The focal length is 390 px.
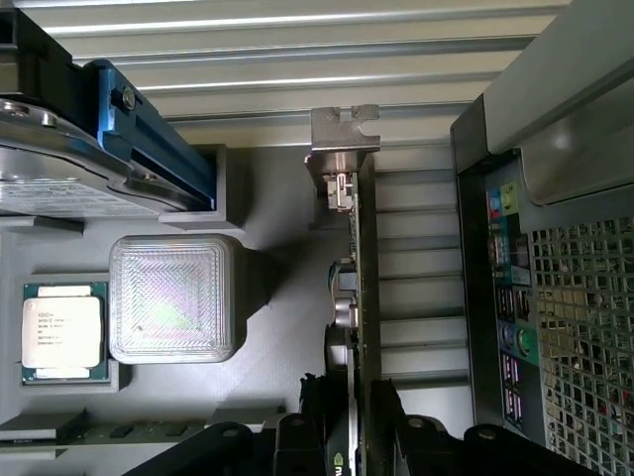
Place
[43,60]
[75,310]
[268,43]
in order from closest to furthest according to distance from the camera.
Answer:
[43,60], [75,310], [268,43]

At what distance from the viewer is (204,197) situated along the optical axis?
0.612 ft

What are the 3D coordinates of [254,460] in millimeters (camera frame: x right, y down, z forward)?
(-16, 56, 100)

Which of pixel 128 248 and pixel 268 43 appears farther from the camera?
pixel 268 43

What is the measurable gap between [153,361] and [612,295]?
0.141 metres

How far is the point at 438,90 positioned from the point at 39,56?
0.696 ft

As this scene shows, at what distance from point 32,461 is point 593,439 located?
0.277 m

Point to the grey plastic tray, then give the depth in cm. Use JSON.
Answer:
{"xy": [278, 208], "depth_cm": 22.8}

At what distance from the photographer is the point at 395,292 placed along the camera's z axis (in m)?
0.231

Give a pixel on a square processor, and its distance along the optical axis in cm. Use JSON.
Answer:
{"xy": [62, 332], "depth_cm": 20.8}

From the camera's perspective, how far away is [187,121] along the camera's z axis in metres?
0.237

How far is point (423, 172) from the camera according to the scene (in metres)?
0.234

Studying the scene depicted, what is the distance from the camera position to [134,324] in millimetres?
84

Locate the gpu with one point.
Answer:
[364,258]

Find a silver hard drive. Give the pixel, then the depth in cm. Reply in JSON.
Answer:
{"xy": [45, 164], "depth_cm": 10.5}

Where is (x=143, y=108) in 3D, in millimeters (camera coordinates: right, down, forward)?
(-52, -40, 117)

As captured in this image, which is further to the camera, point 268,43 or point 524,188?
point 268,43

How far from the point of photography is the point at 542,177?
0.162 metres

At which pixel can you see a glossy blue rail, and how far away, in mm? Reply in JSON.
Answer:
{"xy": [150, 123], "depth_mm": 122}

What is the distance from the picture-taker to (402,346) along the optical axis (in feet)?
0.751

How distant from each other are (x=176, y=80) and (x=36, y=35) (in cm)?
16.8

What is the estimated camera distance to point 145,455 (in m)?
0.218
